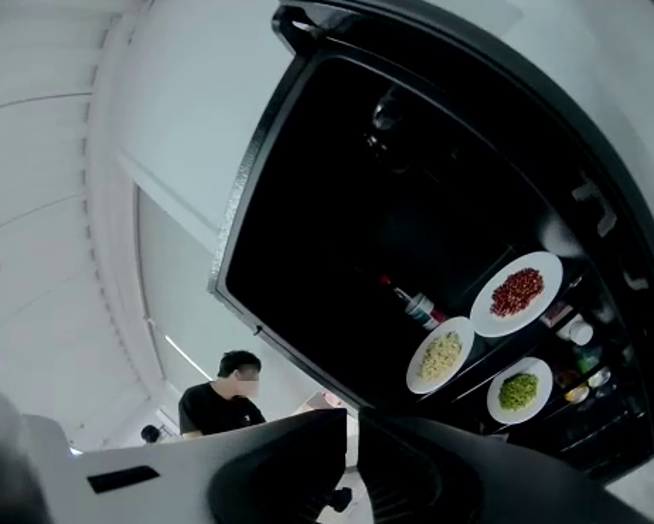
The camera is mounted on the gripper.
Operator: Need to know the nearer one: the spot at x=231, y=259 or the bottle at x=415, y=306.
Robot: spot at x=231, y=259
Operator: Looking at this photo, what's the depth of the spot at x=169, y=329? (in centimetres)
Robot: 183.2
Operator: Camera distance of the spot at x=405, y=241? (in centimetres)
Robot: 46.8
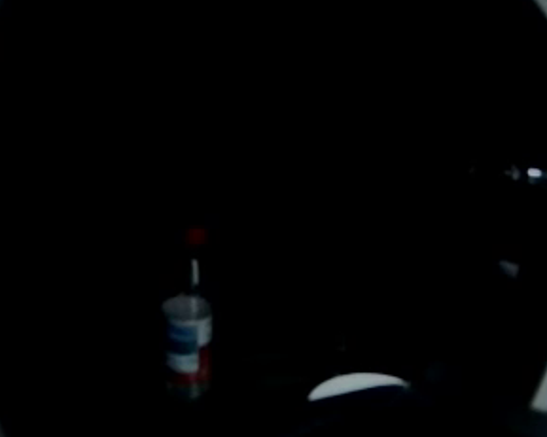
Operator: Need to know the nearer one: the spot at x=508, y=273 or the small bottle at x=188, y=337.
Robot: spot at x=508, y=273
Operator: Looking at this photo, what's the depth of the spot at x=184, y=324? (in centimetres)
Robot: 33.1
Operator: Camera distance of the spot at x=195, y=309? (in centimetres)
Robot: 34.1
